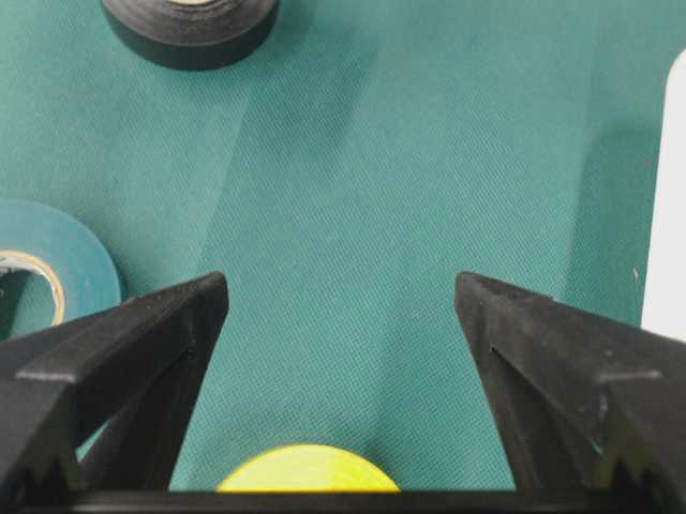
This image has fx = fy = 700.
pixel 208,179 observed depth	25.5cm
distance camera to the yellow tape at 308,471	22.2cm
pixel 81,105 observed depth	25.4cm
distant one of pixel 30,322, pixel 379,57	pixel 379,57
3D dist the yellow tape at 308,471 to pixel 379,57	16.1cm
